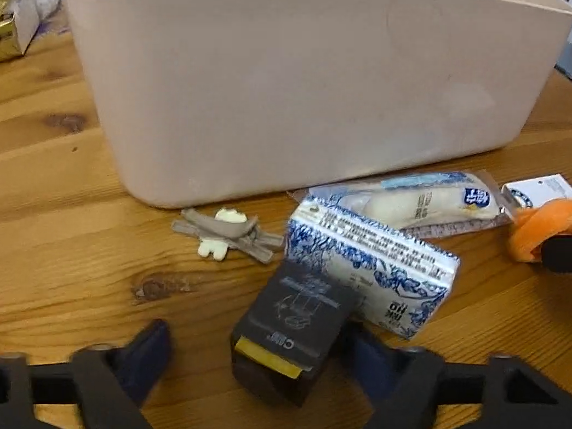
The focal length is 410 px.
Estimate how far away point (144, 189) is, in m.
0.190
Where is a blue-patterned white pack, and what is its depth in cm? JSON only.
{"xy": [373, 268], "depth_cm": 13.8}
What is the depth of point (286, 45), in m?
0.137
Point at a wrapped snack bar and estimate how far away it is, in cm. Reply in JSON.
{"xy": [417, 202], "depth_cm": 19.1}
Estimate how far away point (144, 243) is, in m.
0.198
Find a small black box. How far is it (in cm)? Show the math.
Location: (291, 333)
Edge pixels: (247, 311), (328, 356)
Apparent size = √((328 - 247)² + (356 - 311)²) = 93 px
Real size ≈ 3.0 cm
Depth = focal length × real size / apparent size = 410 × 3.0 / 93 = 13.2 cm
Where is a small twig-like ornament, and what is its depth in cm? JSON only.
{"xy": [226, 235], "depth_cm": 19.3}
